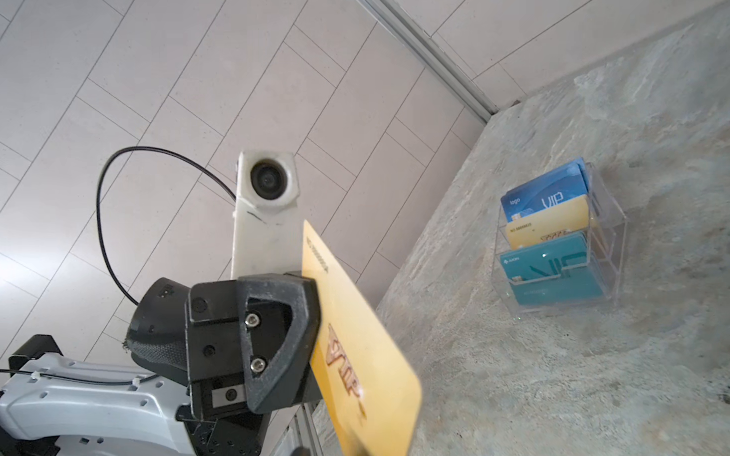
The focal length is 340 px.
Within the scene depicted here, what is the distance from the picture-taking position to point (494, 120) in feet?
2.45

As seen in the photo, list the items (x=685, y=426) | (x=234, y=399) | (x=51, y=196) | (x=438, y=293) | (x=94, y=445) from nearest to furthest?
(x=234, y=399), (x=685, y=426), (x=94, y=445), (x=438, y=293), (x=51, y=196)

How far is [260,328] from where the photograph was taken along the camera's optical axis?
163mm

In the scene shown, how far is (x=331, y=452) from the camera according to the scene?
521 mm

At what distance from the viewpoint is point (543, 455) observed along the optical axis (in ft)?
0.90

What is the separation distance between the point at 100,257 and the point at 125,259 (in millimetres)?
42

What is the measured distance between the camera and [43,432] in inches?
10.49

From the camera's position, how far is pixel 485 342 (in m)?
0.40

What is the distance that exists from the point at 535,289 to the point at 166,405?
0.37m

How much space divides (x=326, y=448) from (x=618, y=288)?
1.571 ft

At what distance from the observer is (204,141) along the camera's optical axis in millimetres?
667

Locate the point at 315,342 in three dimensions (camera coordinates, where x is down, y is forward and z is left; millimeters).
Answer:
(42, 124, 20)

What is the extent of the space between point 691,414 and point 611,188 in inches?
9.22

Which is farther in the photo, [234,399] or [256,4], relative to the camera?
[256,4]

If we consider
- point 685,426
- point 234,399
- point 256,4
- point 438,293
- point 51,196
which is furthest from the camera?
point 256,4

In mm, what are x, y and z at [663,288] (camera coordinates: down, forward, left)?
(48, 288, -241)

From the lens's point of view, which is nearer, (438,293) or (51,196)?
(438,293)

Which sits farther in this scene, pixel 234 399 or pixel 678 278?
pixel 678 278

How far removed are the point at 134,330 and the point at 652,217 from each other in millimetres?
449

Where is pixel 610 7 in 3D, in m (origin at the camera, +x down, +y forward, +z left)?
(-0.278, 0.532, -0.334)

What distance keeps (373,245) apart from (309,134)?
26.3cm

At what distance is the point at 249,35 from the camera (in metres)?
0.69

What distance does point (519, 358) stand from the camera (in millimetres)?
351
